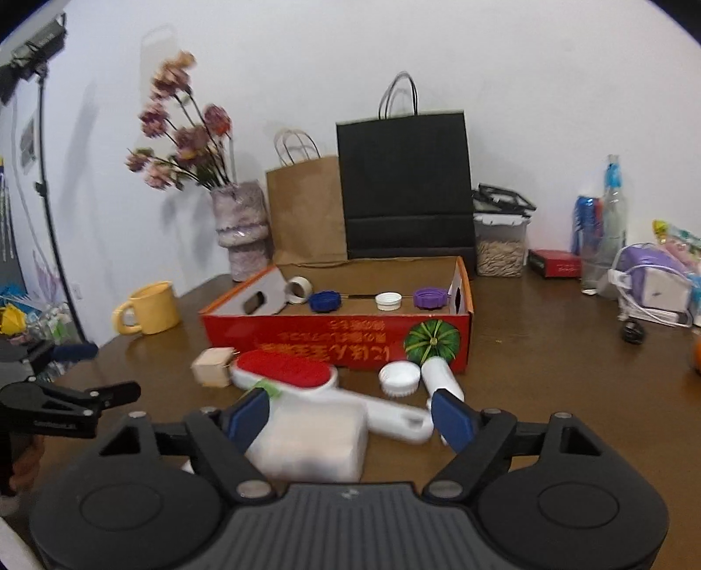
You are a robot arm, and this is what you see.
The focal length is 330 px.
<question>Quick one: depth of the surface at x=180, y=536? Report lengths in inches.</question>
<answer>~1.5 inches</answer>
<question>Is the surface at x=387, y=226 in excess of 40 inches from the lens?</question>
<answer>no</answer>
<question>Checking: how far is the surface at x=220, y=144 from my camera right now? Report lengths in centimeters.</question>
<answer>~64.0 centimeters</answer>
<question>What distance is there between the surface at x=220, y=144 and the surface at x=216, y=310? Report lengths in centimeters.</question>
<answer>~46.2 centimeters</answer>
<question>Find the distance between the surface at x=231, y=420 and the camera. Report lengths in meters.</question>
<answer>~0.098 meters</answer>
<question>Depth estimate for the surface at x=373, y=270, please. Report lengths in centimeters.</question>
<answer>~54.9 centimeters</answer>
